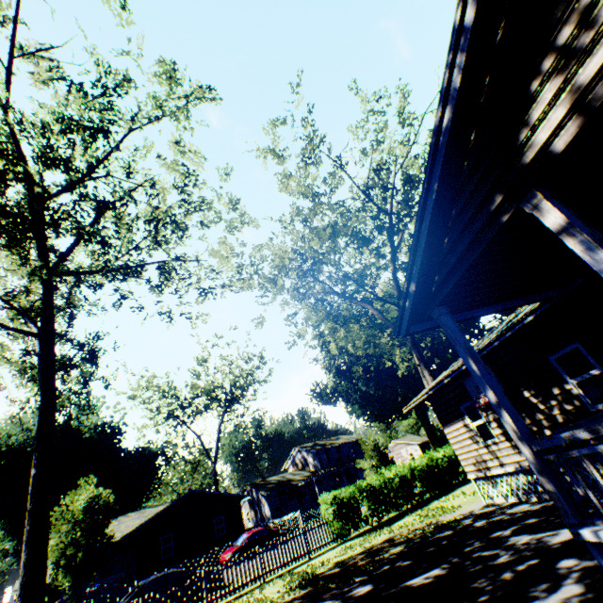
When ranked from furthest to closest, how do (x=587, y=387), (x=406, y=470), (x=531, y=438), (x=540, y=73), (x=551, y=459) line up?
(x=406, y=470)
(x=587, y=387)
(x=531, y=438)
(x=551, y=459)
(x=540, y=73)

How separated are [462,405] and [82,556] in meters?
25.0

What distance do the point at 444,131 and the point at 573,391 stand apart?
8.60m

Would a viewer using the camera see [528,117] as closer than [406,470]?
Yes

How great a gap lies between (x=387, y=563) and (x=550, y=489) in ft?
25.6

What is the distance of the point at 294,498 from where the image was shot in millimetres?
43312

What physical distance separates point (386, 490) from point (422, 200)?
19246 mm

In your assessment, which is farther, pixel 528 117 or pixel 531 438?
pixel 531 438

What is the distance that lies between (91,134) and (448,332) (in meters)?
15.4

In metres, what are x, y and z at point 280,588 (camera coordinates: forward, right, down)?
(11.31, -0.80, 10.76)

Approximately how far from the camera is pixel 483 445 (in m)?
12.0

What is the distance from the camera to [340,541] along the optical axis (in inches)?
626

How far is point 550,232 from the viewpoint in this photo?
455 centimetres

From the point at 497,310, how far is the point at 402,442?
6557cm

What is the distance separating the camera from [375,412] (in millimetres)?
42812

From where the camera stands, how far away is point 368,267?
24.2 meters

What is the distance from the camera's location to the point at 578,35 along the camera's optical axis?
288 cm

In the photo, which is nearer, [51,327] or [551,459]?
[551,459]

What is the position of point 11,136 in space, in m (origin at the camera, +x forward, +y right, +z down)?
(11.31, -10.87, -6.20)

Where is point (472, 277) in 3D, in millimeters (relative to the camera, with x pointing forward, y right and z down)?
(5000, 2836, -398)

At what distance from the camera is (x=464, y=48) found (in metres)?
3.45

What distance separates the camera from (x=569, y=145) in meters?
3.12

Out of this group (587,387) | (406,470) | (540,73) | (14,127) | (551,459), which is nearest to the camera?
(540,73)
